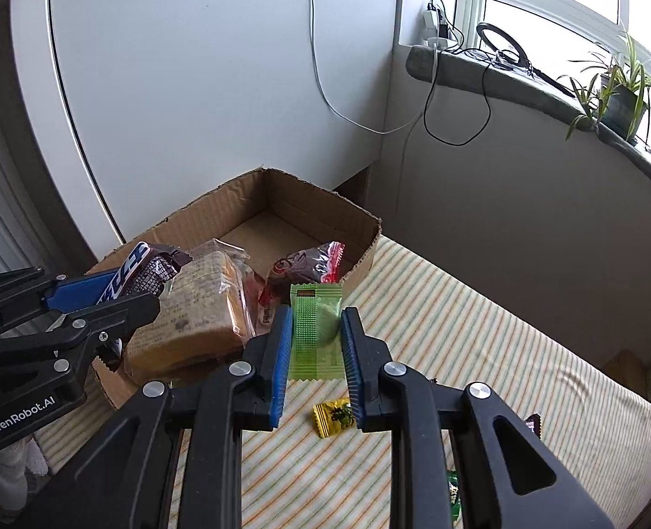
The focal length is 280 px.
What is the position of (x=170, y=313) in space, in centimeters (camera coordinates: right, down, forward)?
(-11.4, 3.8, 18.5)

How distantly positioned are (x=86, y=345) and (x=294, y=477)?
0.16 m

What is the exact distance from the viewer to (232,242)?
0.994ft

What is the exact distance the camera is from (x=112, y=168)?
21.9cm

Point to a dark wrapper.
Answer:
(534, 424)

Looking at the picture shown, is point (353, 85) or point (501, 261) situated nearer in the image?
point (353, 85)

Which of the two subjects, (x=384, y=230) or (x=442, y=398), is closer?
(x=442, y=398)

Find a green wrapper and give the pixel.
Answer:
(454, 495)

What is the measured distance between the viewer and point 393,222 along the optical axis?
30.67 inches

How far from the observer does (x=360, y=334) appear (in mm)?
100

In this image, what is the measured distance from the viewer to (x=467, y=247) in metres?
0.65

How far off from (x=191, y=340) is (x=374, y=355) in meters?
0.14

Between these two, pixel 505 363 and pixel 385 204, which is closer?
pixel 505 363

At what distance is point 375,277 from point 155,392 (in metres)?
0.24

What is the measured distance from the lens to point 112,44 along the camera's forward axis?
0.14 meters

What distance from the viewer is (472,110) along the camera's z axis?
46.3 cm

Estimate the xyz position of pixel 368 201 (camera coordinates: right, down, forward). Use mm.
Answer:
(125, -182, 805)

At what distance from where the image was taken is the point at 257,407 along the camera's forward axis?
0.07 m

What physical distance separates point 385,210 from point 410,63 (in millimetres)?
407
